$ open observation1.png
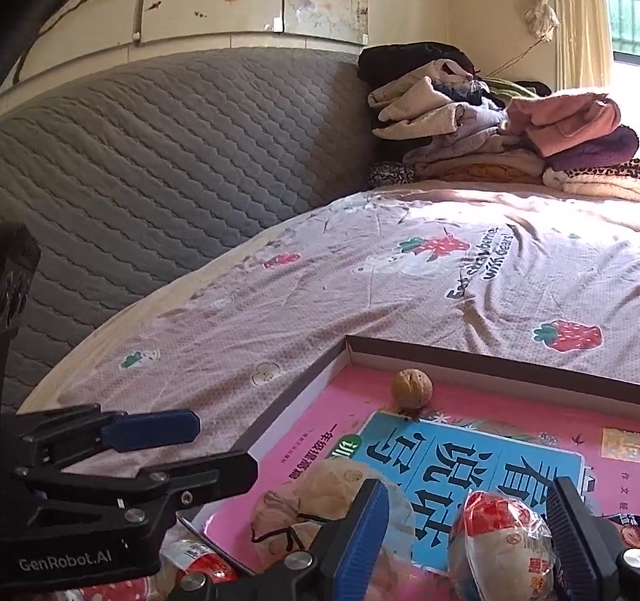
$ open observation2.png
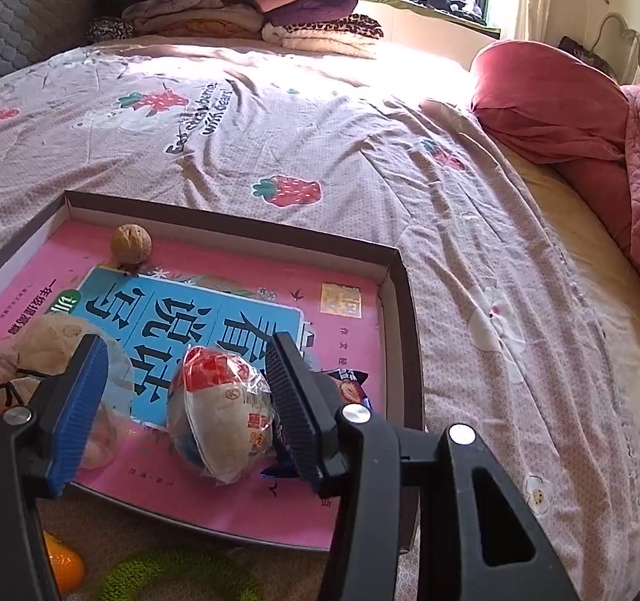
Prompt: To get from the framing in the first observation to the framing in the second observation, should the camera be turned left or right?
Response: right

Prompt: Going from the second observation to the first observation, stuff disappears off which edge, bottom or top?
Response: bottom

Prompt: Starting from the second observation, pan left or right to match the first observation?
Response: left

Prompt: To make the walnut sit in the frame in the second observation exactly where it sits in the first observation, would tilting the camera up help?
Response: yes

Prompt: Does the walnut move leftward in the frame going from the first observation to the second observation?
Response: yes

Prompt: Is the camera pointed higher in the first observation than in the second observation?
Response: yes

